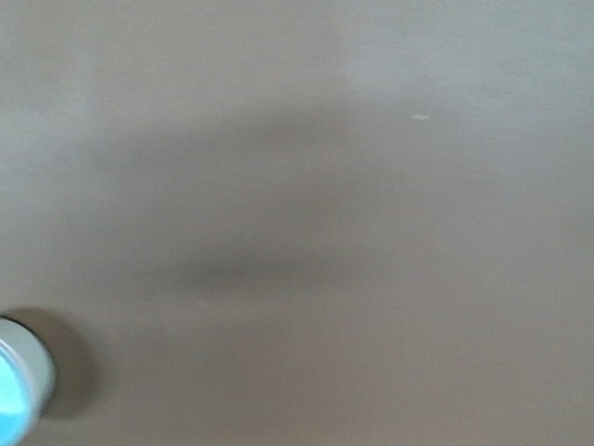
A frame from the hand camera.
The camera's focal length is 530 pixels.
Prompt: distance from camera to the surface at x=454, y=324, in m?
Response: 0.44m.

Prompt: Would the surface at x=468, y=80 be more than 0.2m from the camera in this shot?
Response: Yes.

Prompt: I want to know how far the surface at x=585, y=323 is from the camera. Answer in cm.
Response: 42cm.

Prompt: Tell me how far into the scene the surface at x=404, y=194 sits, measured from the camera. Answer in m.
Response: 0.42m.

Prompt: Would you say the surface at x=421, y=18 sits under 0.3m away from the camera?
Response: No.

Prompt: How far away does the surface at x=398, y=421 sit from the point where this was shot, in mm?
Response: 466mm.

